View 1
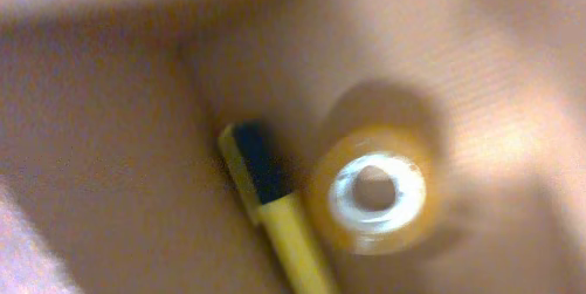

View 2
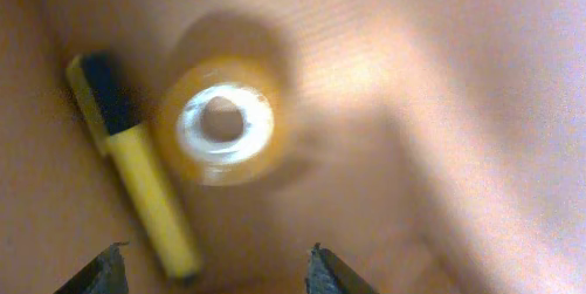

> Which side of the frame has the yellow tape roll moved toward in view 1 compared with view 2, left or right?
Right
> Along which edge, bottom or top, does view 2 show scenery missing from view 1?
Bottom
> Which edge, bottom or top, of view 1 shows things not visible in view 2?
Top
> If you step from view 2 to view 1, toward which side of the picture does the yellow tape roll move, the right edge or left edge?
Right edge
